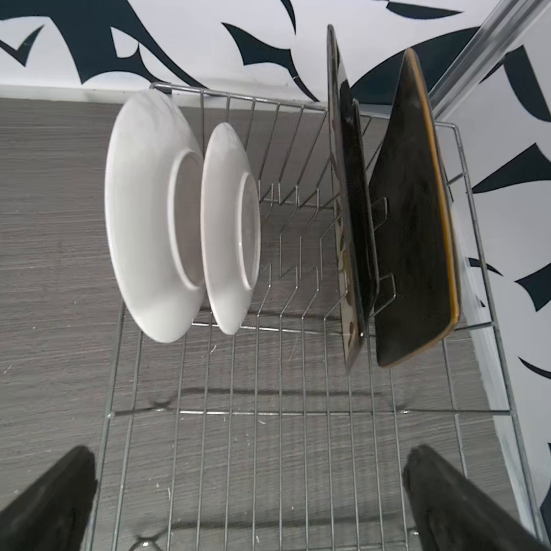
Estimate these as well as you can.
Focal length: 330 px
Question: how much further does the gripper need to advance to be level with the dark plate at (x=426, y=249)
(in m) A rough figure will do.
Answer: 0.14 m more.

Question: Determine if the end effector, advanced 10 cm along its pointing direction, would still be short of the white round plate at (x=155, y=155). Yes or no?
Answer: Yes.

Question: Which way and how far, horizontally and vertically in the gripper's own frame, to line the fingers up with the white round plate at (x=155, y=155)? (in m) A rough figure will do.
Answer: Move 0.07 m left and 0.05 m up.

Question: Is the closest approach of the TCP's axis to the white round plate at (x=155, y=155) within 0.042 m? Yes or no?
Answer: No.

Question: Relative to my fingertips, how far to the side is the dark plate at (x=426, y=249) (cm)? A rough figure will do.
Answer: That's 12 cm right.

